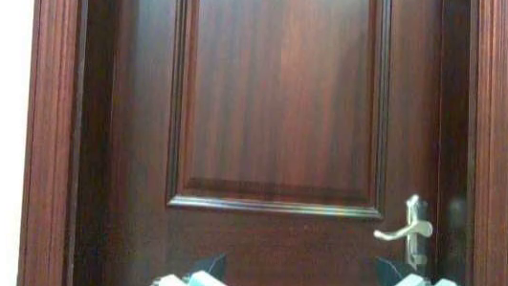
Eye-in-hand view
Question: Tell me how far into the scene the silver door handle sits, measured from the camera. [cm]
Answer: Its depth is about 59.2 cm.

